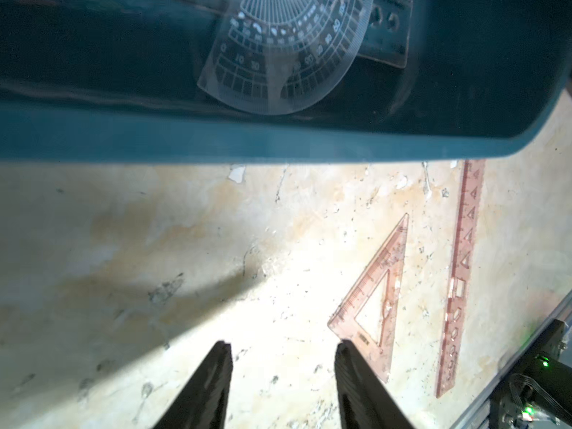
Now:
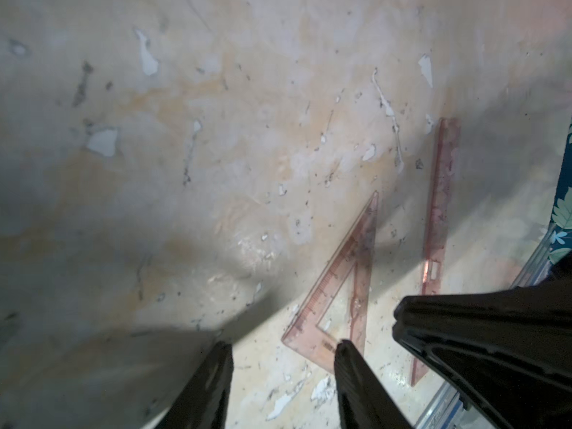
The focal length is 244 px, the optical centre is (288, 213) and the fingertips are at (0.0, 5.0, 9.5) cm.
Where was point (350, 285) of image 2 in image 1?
[383, 289]
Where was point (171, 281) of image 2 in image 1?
[261, 266]
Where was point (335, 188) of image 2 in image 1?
[374, 209]
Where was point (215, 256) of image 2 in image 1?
[289, 252]
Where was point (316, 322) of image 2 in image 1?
[354, 315]
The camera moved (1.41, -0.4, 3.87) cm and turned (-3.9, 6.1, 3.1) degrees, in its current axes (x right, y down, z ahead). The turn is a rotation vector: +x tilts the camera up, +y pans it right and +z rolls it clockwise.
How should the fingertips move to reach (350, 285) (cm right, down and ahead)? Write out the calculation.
Same point in image 1: (383, 289)
Lens distortion: small, but non-square pixels can throw off triangulation
Depth: about 13.7 cm
Right of the camera: about 3.5 cm
Down from the camera: about 3.8 cm
From the fingertips = (right, down, depth) - fingertips = (3.5, 3.8, 13.7) - (0.0, 5.0, 9.5) = (3.5, -1.2, 4.2) cm
Between the fingers? no
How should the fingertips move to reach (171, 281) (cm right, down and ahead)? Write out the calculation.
Same point in image 1: (261, 266)
Lens distortion: small
With the camera's turn undone = (261, 266) rotated by (3.9, -6.1, -3.1) degrees = (237, 252)
Shift in x = 237 - 171 = 66 px
Pixels from centre = 237 - 288 = -51 px
Depth = (focal length * move right - pixels from centre * move ahead) / shift = (244 * 1.41 - (-51) * 3.87) / 66 = (344.04 - (-197.37)) / 66 = 541.41 / 66 = 8.2 cm
Right of the camera: about -3.9 cm
Down from the camera: about 2.1 cm
From the fingertips = (right, down, depth) - fingertips = (-3.9, 2.1, 8.2) - (0.0, 5.0, 9.5) = (-3.9, -2.9, -1.3) cm
Between the fingers? no
